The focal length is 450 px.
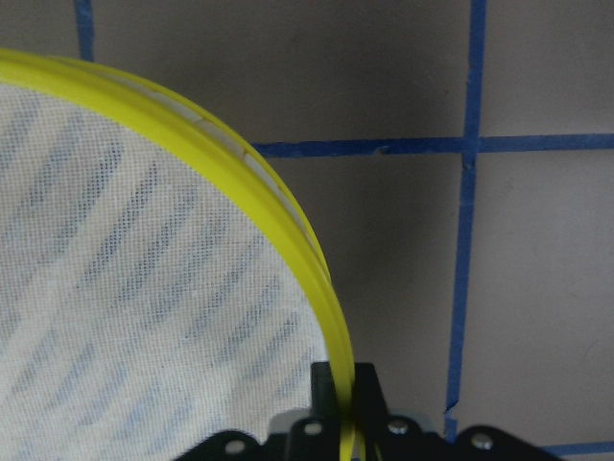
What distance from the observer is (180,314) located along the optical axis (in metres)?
0.159

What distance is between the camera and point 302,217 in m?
0.152

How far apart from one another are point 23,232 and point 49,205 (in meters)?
0.014

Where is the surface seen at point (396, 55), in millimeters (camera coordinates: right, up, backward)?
(54, 108, -275)

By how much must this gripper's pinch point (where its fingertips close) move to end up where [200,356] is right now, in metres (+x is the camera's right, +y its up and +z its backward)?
(-0.052, 0.012, -0.003)

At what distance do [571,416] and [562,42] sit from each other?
271mm

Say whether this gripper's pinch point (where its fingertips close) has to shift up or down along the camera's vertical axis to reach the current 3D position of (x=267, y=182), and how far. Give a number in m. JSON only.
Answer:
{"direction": "up", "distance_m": 0.070}

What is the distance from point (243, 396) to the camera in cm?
16.6

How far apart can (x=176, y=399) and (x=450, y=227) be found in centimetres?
20.9

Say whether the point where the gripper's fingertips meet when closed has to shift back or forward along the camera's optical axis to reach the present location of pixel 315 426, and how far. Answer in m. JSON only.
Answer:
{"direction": "back", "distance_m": 0.047}

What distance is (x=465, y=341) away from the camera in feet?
1.057

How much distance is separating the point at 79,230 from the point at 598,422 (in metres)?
0.387

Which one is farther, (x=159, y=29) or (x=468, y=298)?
(x=468, y=298)

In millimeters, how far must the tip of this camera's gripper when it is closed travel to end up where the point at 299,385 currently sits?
16

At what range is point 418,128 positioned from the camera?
0.286 m

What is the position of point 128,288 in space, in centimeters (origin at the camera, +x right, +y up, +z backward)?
(-6.3, -2.0, -15.7)

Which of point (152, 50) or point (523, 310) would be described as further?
point (523, 310)

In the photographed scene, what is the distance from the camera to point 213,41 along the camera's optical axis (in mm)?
269

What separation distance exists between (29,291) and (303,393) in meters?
0.104

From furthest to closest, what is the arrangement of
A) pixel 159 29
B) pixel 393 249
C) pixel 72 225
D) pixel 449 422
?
pixel 449 422 > pixel 393 249 > pixel 159 29 > pixel 72 225

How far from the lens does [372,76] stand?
0.277 meters

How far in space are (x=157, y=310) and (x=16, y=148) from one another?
0.225 feet

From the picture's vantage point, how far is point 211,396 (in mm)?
167

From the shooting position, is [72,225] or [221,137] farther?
[72,225]

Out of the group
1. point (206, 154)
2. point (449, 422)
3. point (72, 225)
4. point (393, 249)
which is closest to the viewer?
point (206, 154)

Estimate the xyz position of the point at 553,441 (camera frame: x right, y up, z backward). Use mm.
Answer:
(190, -164, -345)

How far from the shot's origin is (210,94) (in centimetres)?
27.5
